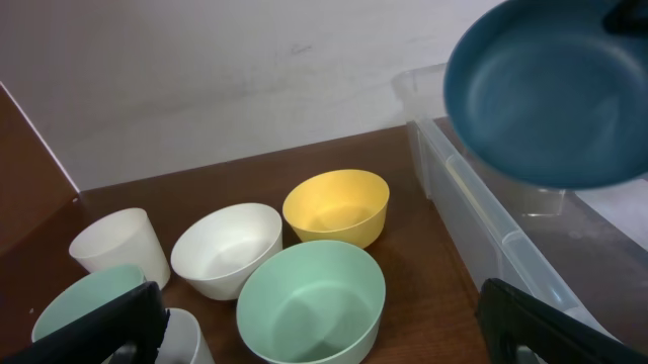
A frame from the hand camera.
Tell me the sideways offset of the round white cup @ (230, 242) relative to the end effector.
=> Left: 0.11 meters.
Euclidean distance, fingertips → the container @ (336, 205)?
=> 0.33 meters.
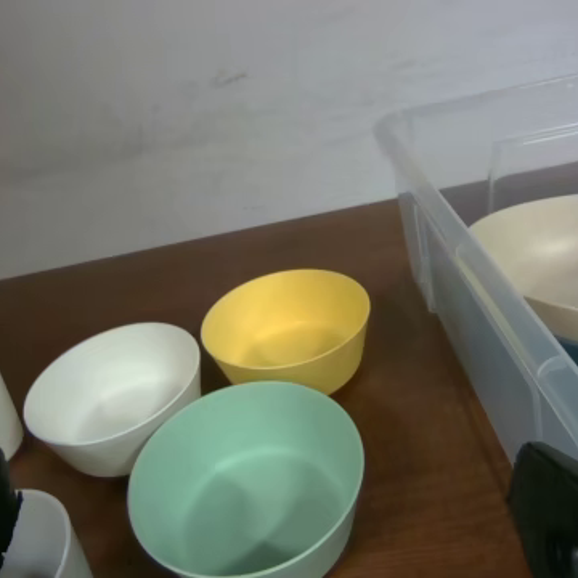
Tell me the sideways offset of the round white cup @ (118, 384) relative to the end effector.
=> Left: 0.11 meters.
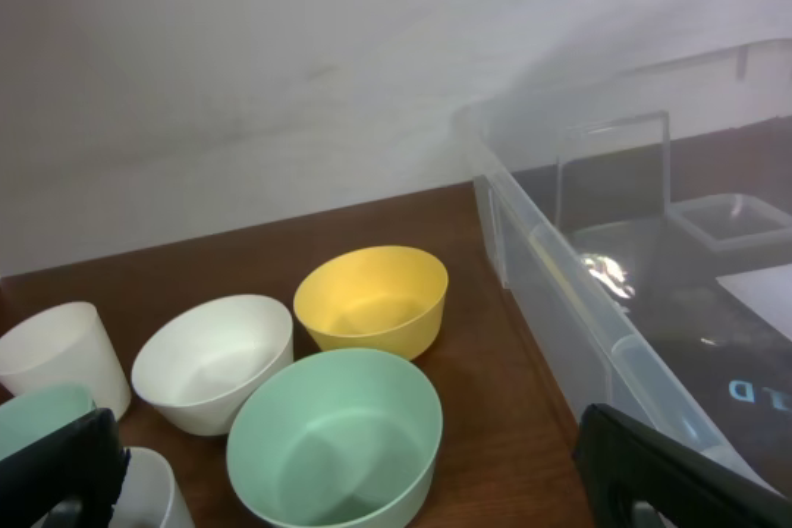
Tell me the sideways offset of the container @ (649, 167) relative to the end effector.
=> Right: 0.27 meters.
